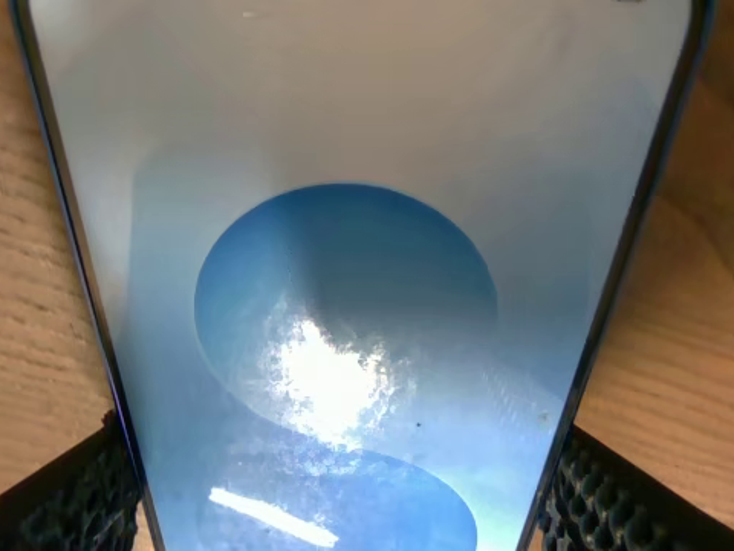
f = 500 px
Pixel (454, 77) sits 2.5 inches from the camera.
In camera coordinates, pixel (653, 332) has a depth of 3.7 inches.
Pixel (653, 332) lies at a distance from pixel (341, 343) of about 2.4 inches.
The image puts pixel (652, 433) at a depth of 4.3 inches.
